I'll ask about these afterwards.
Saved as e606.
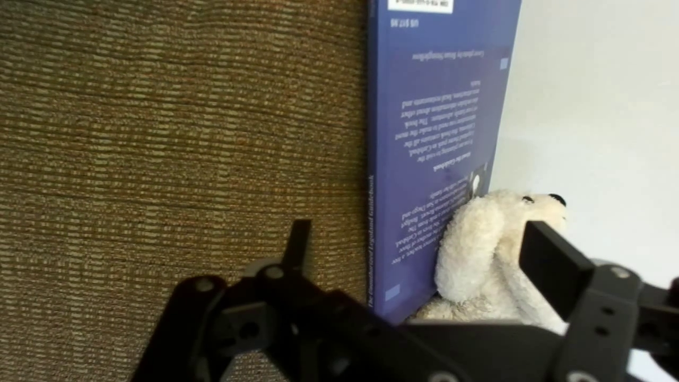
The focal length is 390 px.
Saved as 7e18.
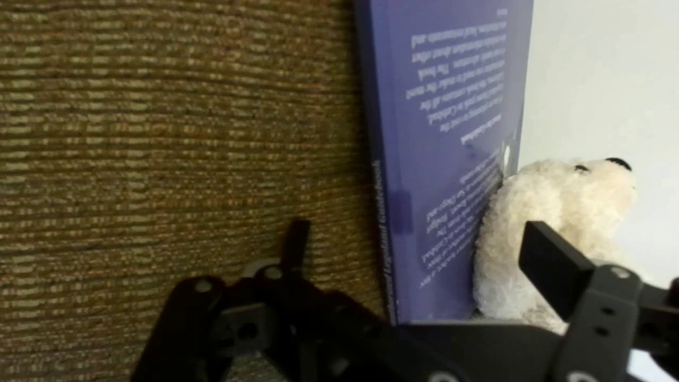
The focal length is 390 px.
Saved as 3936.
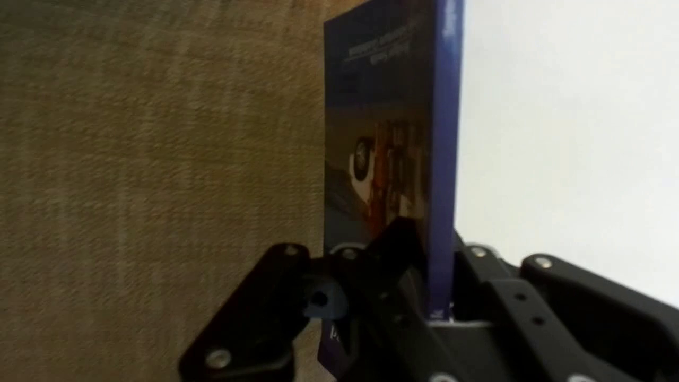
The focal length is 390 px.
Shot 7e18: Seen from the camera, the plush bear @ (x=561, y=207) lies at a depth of 19.0 cm.
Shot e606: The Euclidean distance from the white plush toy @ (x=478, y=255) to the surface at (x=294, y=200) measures 12.6 cm.
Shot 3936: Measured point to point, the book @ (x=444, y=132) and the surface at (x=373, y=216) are 6.4 cm apart.
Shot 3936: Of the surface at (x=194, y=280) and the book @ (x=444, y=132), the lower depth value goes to the book @ (x=444, y=132).
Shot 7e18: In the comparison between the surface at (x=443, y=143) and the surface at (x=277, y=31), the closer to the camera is the surface at (x=277, y=31).
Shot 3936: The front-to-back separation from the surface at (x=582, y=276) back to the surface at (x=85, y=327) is 17.6 cm.
